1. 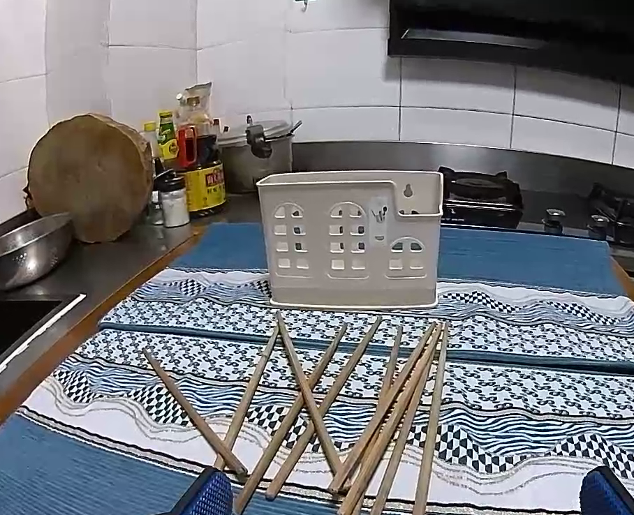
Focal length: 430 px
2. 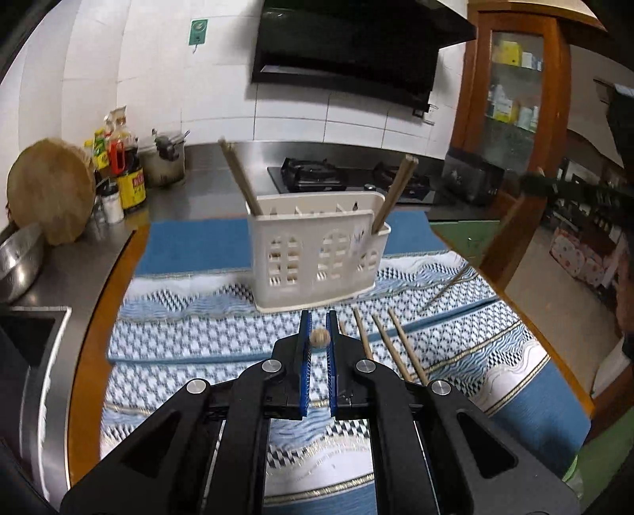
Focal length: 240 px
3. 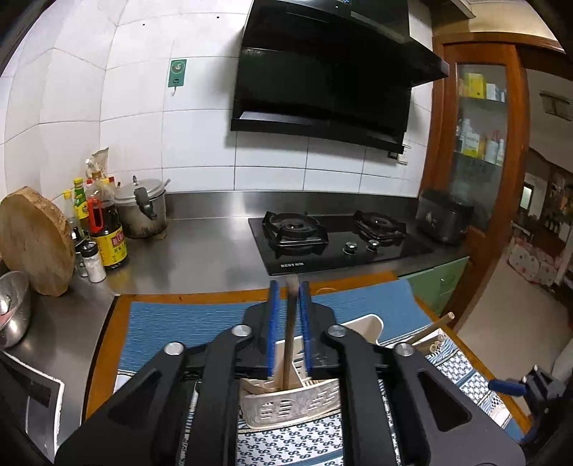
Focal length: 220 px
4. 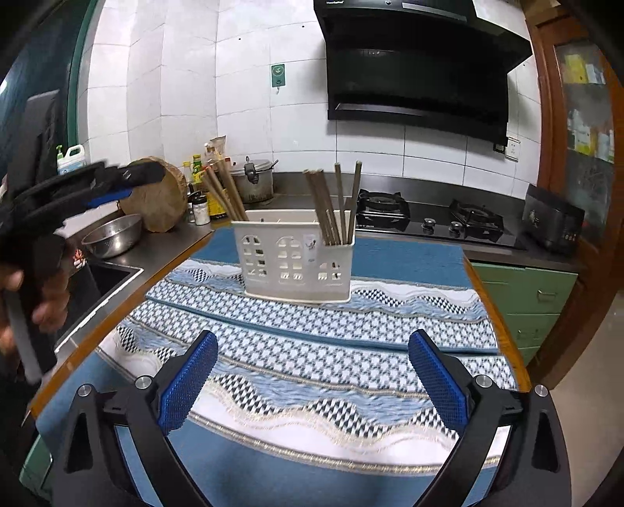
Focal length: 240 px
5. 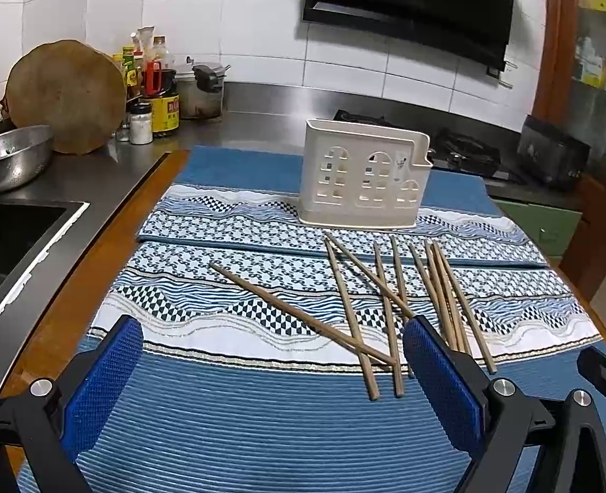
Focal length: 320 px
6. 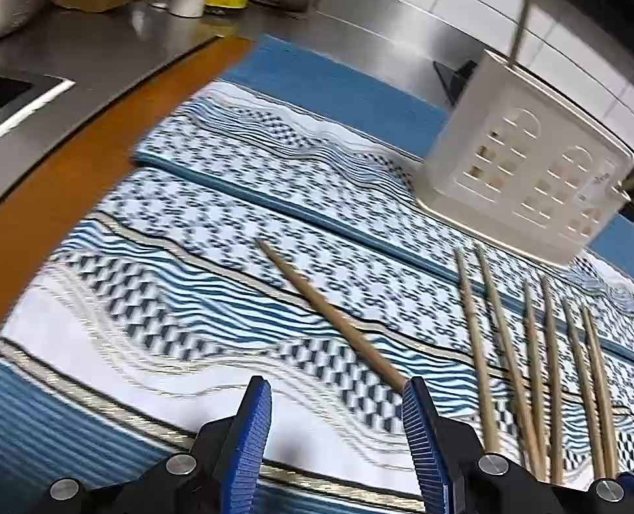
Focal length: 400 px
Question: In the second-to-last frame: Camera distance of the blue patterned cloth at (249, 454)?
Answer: 204 mm

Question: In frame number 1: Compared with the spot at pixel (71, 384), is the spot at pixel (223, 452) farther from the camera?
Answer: nope

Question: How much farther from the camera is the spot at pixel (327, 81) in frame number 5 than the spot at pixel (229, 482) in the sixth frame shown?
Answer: 1084 mm

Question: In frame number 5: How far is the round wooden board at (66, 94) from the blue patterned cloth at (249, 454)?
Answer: 830 mm

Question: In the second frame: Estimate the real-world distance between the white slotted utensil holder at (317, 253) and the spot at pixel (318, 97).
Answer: 962 mm

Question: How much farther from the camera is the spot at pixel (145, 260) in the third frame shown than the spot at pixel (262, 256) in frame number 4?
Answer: 202 mm

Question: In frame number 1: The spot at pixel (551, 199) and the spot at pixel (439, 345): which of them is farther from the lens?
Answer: the spot at pixel (551, 199)

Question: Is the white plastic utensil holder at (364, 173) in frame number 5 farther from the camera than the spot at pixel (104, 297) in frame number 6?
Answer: yep

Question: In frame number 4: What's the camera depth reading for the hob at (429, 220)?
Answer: 758 mm

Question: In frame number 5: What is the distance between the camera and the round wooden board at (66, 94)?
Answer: 569 mm

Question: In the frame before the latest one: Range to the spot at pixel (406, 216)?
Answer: 495 mm

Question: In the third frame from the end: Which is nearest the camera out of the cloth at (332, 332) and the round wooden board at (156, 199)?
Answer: the cloth

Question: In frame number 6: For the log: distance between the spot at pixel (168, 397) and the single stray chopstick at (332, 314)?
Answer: 102 mm

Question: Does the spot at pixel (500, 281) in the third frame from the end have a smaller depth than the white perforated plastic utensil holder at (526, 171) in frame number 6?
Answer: nope

